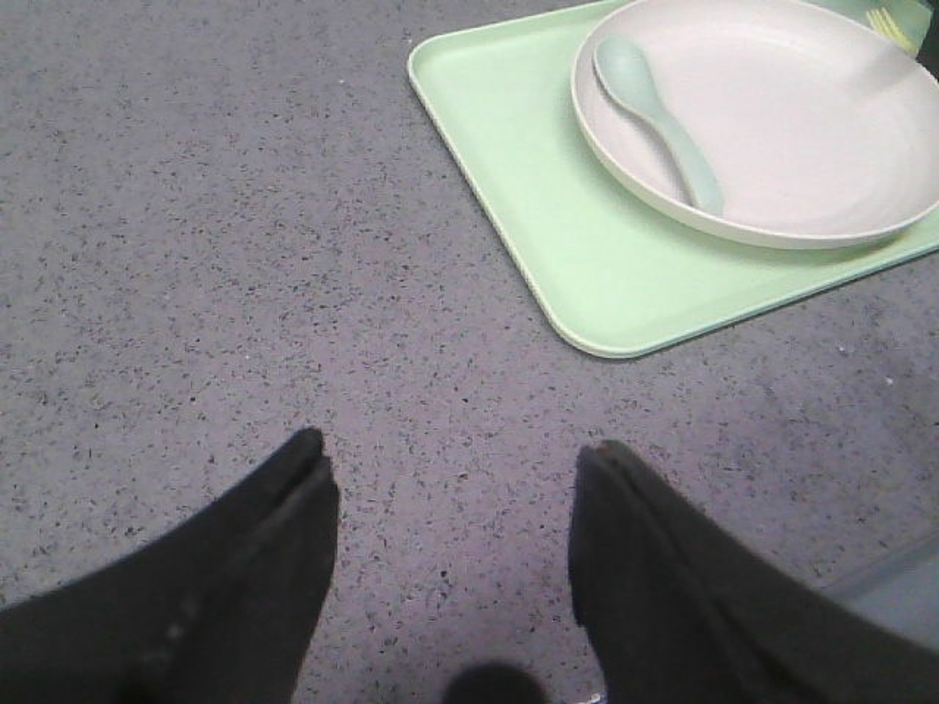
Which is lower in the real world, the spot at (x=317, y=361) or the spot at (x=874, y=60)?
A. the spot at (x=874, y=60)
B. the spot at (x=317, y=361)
B
